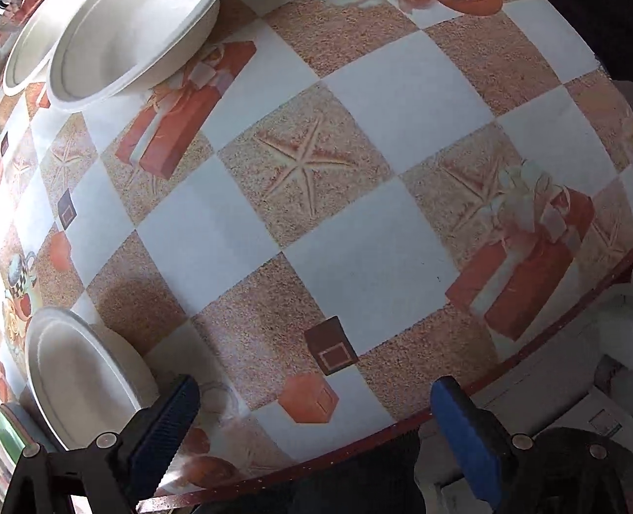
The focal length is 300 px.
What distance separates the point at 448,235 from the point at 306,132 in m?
0.084

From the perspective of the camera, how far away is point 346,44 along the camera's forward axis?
13.2 centimetres

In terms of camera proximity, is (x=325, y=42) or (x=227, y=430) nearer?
(x=325, y=42)

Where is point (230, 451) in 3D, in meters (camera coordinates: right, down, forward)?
(-0.056, 0.123, 0.158)

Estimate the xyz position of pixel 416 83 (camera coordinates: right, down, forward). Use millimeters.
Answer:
(50, -90, 130)

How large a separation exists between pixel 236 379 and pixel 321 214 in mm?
99

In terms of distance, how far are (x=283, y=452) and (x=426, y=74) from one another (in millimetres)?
227

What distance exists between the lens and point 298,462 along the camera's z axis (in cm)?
15.2

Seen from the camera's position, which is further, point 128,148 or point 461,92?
point 128,148

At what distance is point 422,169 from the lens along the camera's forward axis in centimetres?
13.3

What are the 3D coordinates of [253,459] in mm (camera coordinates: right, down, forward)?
(-40, 127, 157)

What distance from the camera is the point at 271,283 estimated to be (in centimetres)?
14.6

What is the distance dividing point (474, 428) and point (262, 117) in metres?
0.160

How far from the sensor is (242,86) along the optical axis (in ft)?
0.463

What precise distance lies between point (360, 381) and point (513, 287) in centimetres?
9.3

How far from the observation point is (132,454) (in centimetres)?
5.6

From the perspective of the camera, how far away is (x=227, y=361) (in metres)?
0.152

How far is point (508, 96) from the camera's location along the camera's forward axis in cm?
12.2

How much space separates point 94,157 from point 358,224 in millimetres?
177

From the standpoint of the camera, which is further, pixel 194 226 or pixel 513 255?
pixel 194 226

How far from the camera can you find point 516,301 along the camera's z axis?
0.421 feet
